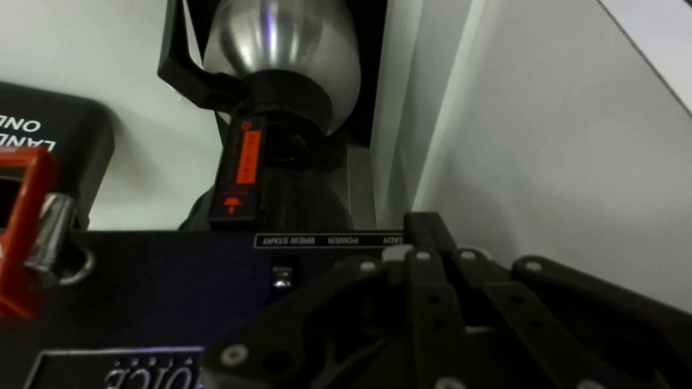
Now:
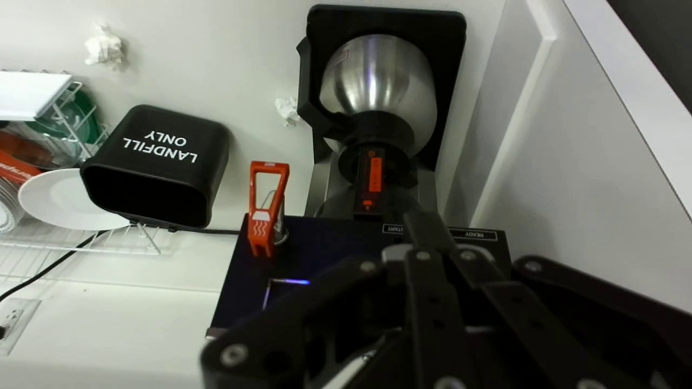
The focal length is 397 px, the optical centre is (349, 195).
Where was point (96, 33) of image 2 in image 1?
out of view
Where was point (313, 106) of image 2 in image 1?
[178, 64]
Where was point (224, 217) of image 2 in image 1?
[129, 217]
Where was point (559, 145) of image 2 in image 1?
[514, 100]
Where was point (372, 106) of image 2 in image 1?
[272, 63]
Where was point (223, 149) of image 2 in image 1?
[100, 135]
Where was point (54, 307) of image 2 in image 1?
out of view
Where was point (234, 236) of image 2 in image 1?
hidden
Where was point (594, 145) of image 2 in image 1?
[567, 94]
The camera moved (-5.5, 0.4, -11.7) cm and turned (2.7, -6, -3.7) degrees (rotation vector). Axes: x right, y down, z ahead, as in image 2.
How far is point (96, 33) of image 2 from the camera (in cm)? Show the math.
In image 1: out of view, so can't triangulate
Estimated depth ≈ 58.7 cm
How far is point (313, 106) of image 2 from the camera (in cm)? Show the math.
In image 1: (178, 64)
Lens distortion: small
Without the rotation = (178, 64) rotated by (-2.7, 6, 3.7) degrees = (235, 80)
Parallax in x = 235 − 313 = -78 px
Pixels from centre = 235 − 349 = -114 px
Depth = (focal length × move right − pixels from centre × move ahead) ÷ parallax = (397 × (-5.5) − (-114) × (-11.7)) ÷ (-78) = (-2183.5 − 1333.8) ÷ (-78) = -3517.3 ÷ (-78) = 45.1 cm
